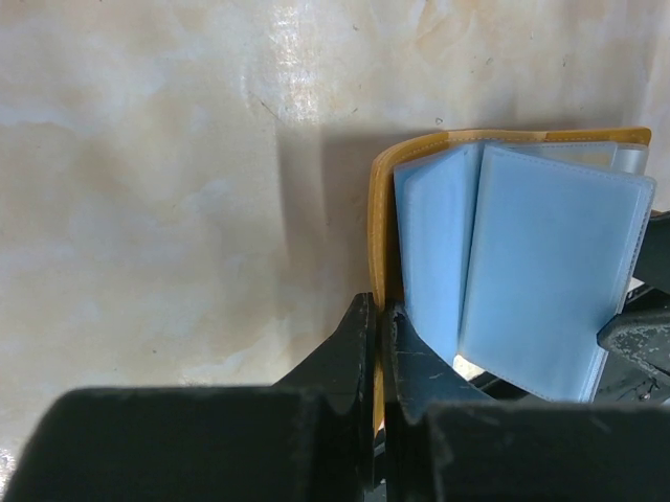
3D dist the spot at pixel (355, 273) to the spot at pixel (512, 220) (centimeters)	6
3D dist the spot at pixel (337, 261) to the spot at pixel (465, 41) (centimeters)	9
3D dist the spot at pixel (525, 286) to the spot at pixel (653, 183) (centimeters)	5
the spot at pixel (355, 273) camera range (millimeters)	165
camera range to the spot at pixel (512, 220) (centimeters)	15
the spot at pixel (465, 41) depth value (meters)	0.15
